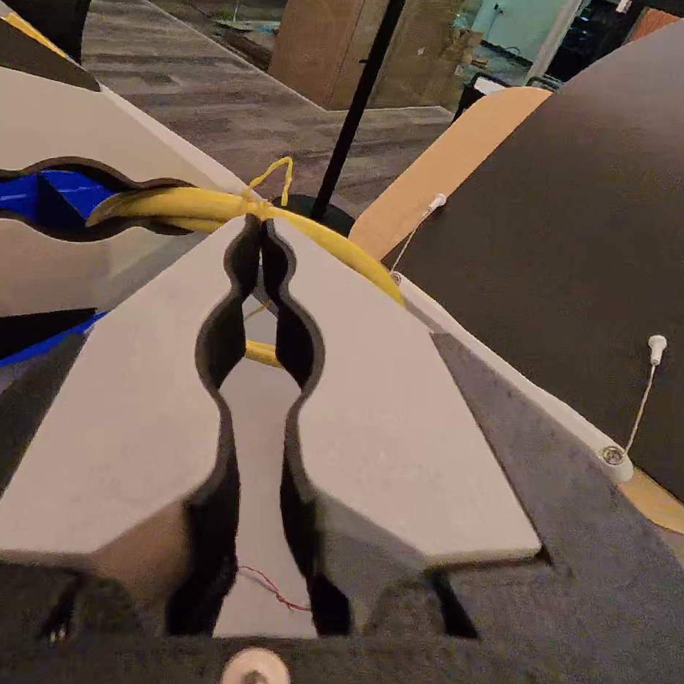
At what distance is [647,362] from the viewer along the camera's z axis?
438mm

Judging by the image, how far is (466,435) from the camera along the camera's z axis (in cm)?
8.2

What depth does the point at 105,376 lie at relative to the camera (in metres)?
0.083

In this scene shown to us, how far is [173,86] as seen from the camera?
9.969 feet

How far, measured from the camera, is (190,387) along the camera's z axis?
8.3 centimetres

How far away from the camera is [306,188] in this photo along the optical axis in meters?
2.614

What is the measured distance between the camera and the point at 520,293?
0.472m

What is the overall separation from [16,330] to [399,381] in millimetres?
103

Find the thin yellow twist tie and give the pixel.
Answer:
(287, 179)

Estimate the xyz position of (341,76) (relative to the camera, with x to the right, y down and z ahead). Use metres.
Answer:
(-0.017, -1.599, 3.407)

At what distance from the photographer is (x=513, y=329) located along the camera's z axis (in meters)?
0.461

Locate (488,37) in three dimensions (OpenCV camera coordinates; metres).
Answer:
(1.109, -2.385, 4.548)
